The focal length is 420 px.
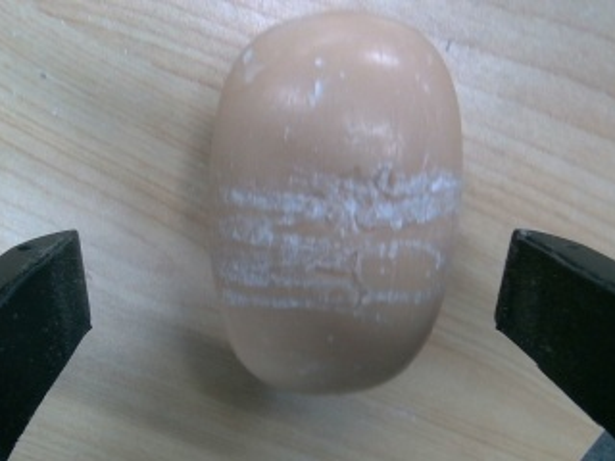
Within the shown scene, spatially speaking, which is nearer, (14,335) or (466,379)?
(14,335)

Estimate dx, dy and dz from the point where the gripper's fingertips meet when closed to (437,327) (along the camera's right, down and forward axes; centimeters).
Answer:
(4.0, 2.2, 1.4)

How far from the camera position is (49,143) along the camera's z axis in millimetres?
100

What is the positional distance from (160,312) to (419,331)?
70 mm

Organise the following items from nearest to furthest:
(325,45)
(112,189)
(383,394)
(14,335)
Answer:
(14,335) < (325,45) < (112,189) < (383,394)

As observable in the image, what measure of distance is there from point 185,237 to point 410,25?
3.04 inches

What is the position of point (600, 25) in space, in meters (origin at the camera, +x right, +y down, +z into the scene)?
(0.069, -0.049, 0.106)

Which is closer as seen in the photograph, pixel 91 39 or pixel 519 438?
pixel 91 39

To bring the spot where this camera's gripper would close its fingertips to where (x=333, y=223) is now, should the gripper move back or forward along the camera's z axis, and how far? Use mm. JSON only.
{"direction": "back", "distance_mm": 25}

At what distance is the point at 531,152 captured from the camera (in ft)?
0.37

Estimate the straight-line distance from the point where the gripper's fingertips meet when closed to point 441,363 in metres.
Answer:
0.06

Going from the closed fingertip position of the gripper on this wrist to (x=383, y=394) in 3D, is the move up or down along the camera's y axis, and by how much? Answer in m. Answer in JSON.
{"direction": "down", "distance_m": 0.044}

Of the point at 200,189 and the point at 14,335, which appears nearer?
the point at 14,335

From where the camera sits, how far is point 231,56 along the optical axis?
3.92 inches

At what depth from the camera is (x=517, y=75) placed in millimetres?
108

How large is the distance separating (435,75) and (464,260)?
0.178 feet

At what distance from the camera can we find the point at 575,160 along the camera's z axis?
115mm

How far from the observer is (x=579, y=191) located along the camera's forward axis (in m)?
0.12

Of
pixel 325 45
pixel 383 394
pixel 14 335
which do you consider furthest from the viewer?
pixel 383 394

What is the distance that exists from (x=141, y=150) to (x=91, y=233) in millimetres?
27

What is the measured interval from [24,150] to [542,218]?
0.454ft

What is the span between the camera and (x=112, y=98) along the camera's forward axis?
99mm

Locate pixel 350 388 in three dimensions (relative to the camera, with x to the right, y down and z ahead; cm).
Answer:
(1.0, 3.9, 10.5)

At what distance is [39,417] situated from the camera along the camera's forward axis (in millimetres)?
121

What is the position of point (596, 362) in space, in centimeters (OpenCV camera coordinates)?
(4.6, 2.1, 7.2)

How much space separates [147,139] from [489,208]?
0.302 feet

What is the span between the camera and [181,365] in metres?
0.12
